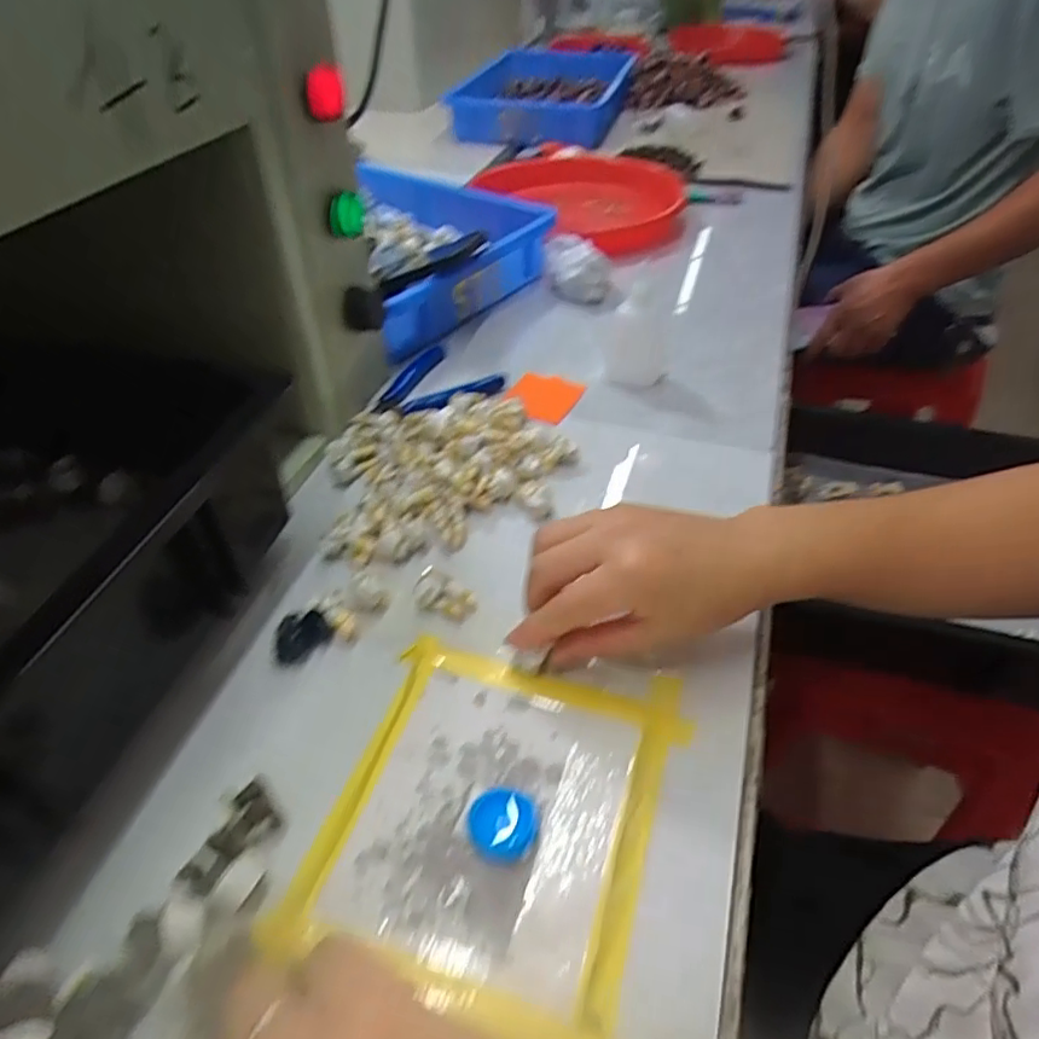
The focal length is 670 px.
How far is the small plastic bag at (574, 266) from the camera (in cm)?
65.4
